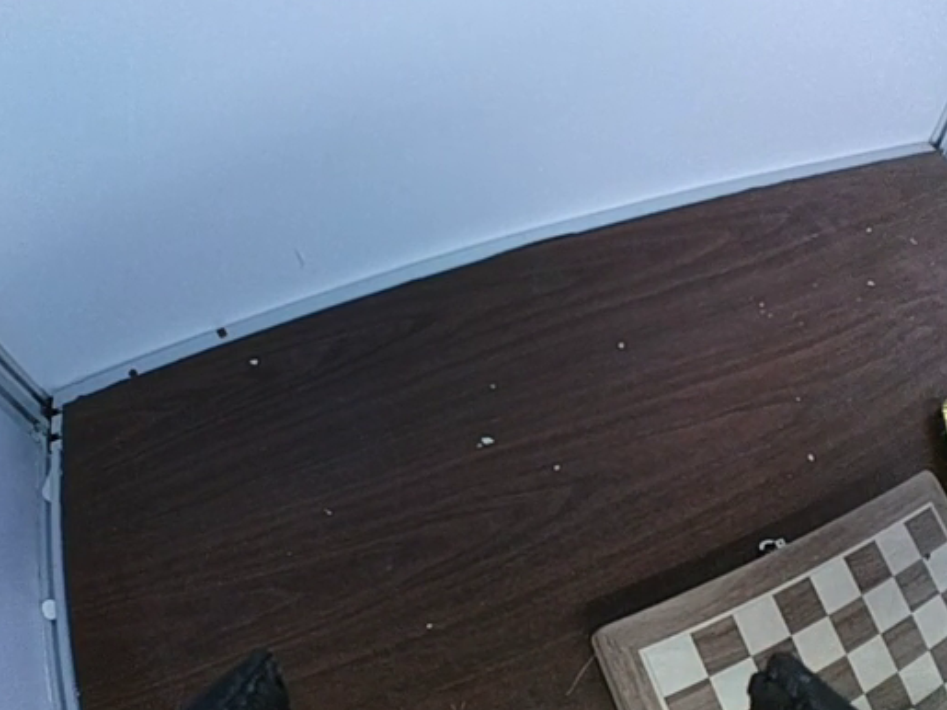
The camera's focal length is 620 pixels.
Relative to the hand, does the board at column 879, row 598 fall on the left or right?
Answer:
right
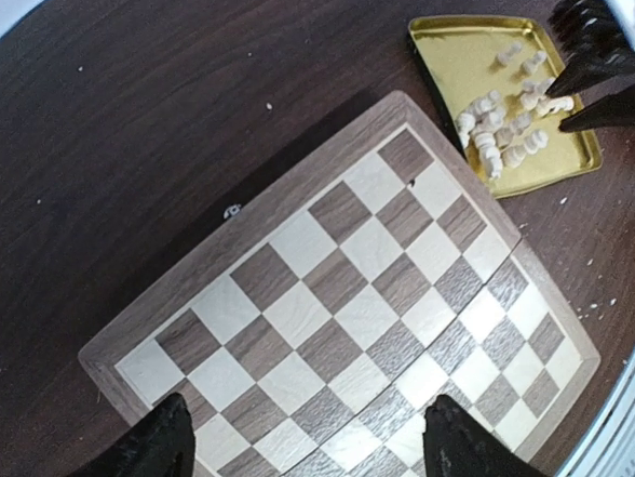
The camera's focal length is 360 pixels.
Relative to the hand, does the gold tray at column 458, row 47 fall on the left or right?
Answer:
right
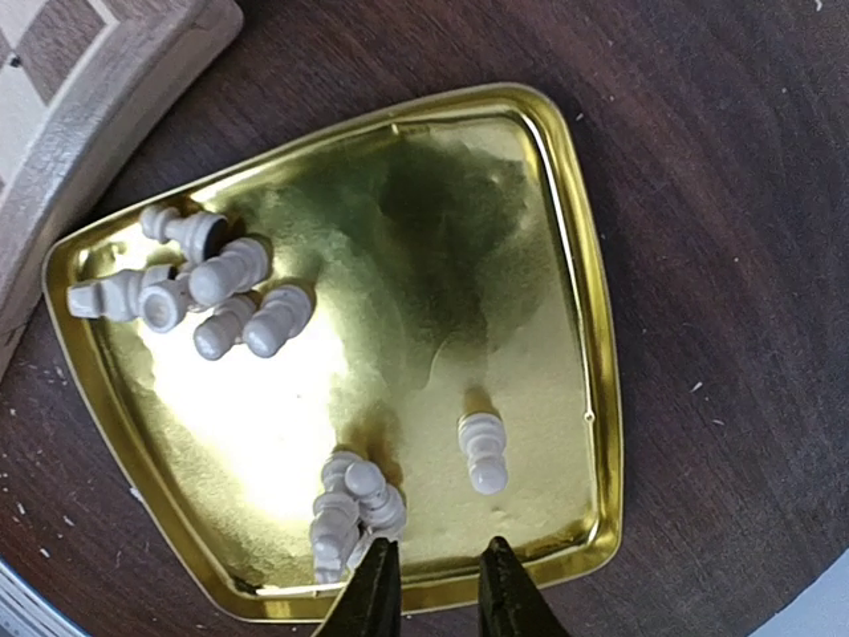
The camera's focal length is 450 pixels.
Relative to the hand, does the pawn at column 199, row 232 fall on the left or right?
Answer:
left
